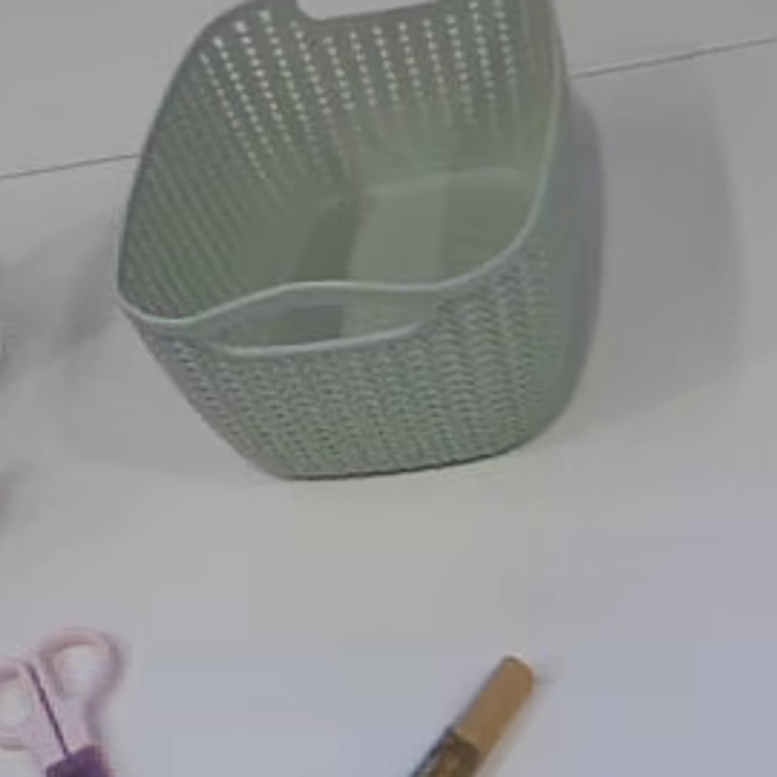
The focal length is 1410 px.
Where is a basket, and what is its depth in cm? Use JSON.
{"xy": [352, 254], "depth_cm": 59.8}
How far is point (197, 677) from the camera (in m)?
0.474
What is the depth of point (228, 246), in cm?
56.0
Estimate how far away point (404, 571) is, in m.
0.484
